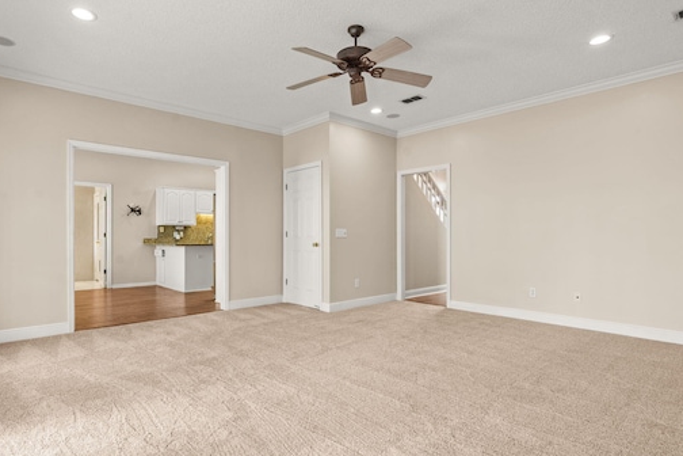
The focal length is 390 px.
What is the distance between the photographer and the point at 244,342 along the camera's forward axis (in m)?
3.92

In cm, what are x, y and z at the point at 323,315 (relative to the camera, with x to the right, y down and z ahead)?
(-27, 120, 530)

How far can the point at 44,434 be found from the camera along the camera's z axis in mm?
1987

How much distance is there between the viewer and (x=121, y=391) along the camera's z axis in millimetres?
2615

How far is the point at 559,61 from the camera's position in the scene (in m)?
4.18

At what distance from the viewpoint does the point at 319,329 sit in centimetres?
455

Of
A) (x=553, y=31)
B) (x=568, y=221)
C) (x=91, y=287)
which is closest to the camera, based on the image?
(x=553, y=31)

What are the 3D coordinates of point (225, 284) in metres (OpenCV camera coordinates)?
(-1.71, 0.82, 5.53)

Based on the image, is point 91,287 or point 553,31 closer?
point 553,31

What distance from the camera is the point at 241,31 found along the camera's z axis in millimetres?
3288

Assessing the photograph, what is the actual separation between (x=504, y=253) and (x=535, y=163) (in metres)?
1.23

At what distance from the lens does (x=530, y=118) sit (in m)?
5.35

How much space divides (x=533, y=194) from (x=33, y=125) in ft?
19.6

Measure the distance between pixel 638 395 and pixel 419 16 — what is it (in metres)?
3.19

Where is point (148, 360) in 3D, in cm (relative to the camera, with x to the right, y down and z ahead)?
(-172, 118, 329)

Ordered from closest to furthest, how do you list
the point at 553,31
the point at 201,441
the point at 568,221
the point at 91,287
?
the point at 201,441 → the point at 553,31 → the point at 568,221 → the point at 91,287

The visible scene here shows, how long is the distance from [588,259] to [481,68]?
8.42 ft

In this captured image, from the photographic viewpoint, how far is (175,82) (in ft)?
14.1

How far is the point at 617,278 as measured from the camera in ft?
15.3

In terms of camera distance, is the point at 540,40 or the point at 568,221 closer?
the point at 540,40

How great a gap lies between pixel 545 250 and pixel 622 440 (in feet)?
10.7

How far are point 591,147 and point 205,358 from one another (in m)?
4.87

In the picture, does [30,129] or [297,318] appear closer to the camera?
[30,129]
